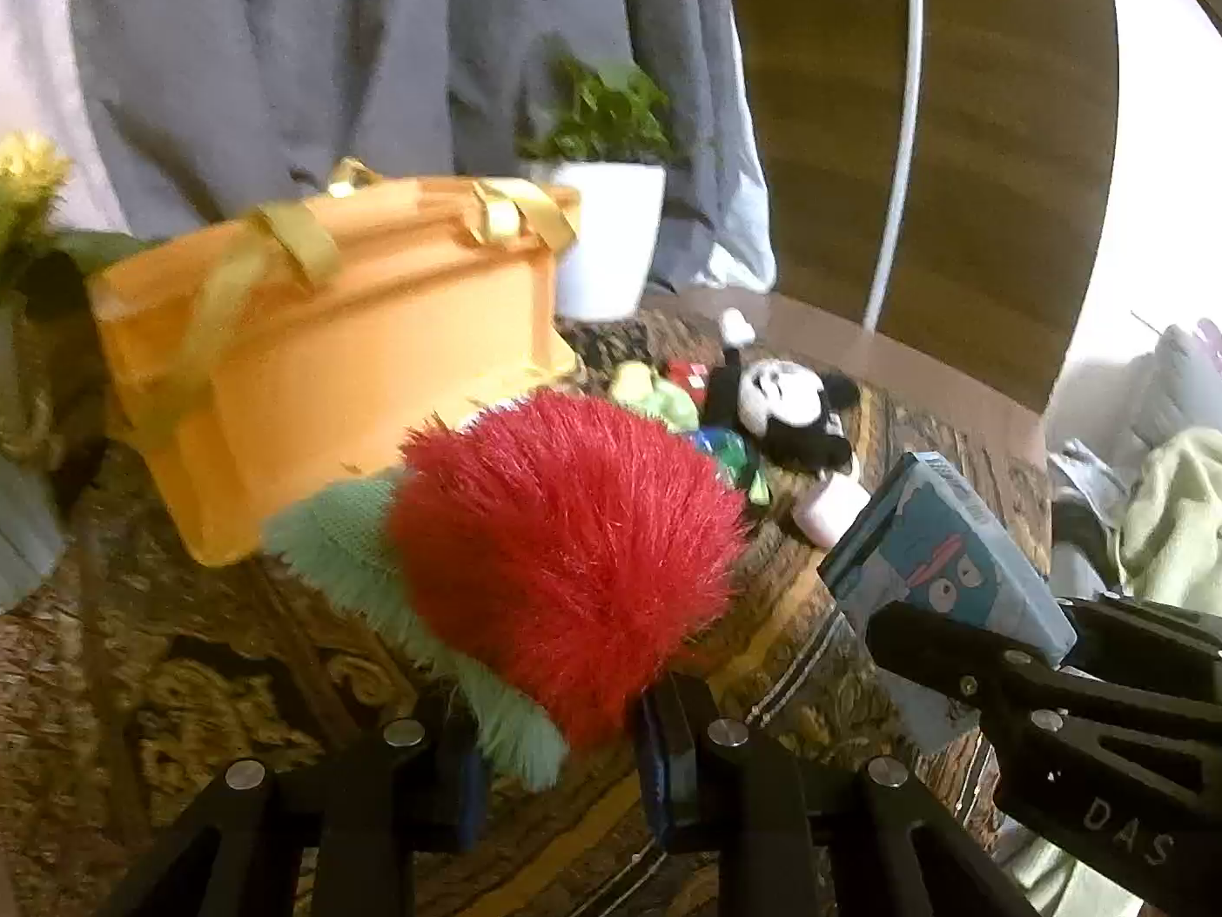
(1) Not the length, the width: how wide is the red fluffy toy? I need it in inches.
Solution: ~2.4 in
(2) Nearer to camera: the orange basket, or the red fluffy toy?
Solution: the red fluffy toy
